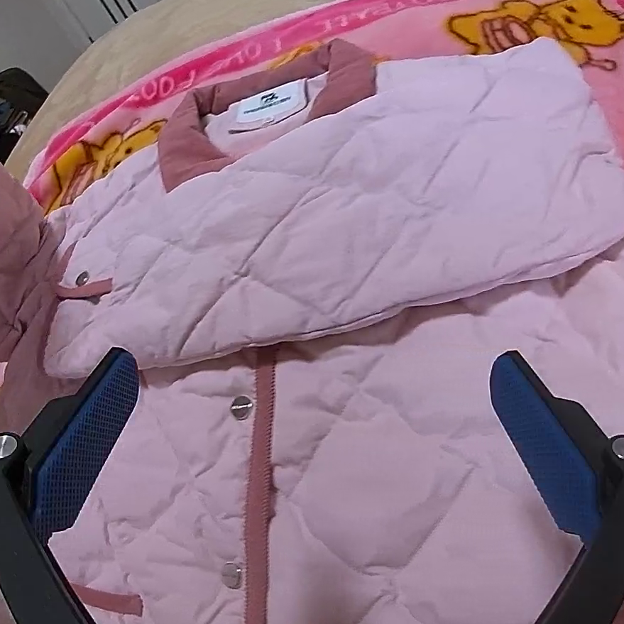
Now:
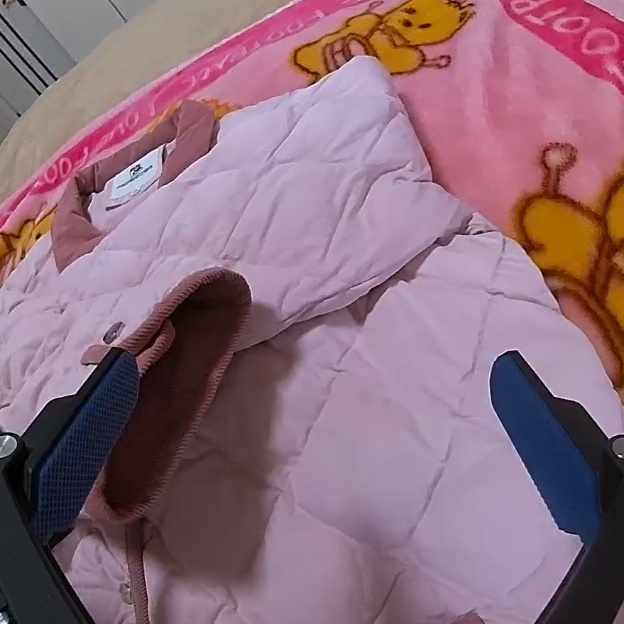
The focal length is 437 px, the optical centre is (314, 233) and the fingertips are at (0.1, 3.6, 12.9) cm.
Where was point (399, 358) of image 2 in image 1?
[609, 334]
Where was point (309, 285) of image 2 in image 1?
[528, 247]
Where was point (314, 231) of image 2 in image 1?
[534, 194]
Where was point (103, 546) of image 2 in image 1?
[208, 517]
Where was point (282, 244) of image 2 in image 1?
[498, 201]
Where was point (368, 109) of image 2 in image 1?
[571, 90]
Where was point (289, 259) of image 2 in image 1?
[507, 217]
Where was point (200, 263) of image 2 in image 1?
[390, 203]
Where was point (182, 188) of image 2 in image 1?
[355, 121]
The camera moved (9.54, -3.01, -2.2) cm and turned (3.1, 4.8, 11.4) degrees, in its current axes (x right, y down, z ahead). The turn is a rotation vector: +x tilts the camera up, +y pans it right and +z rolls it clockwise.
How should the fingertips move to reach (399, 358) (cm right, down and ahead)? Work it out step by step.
In image 1: (609, 334)
Lens distortion: too large to triangulate
Depth by eye ~ 20.2 cm
Right of the camera ~ 4.1 cm
Down from the camera ~ 6.0 cm
Offset = (right, down, depth) - fingertips = (4.1, 6.0, 20.2) - (0.1, 3.6, 12.9) = (4.0, 2.4, 7.3) cm
Between the fingers? no
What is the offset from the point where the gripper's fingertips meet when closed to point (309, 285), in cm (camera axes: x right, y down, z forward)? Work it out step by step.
In image 1: (528, 247)
Lens distortion: too large to triangulate
Depth by eye ~ 23.6 cm
Right of the camera = (x - centre x) * depth / focal length = (309 - 314) * 23.6 / 437 = -0.3 cm
Down from the camera = (y - centre y) * depth / focal length = (285 - 233) * 23.6 / 437 = 2.8 cm
Offset = (right, down, depth) - fingertips = (-0.3, 2.8, 23.6) - (0.1, 3.6, 12.9) = (-0.4, -0.8, 10.7) cm
Between the fingers? no
